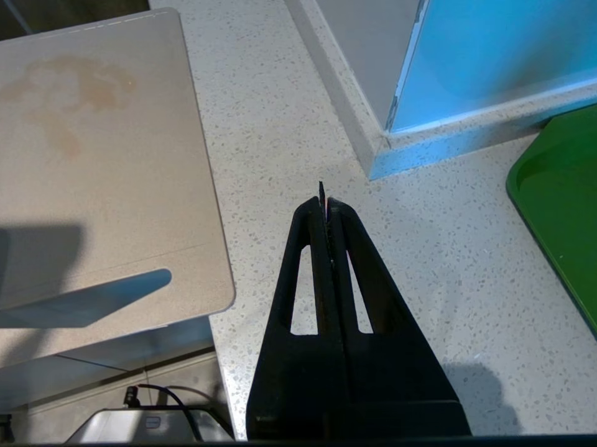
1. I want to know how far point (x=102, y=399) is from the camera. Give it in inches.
around 41.7 in
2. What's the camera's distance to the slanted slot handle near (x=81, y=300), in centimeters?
around 33.9 cm
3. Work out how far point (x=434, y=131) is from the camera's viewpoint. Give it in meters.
around 0.349 m
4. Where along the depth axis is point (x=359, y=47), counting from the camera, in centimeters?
around 33.9 cm
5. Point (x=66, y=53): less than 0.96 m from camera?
yes
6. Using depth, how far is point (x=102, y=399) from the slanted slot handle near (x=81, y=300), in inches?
around 35.3 in
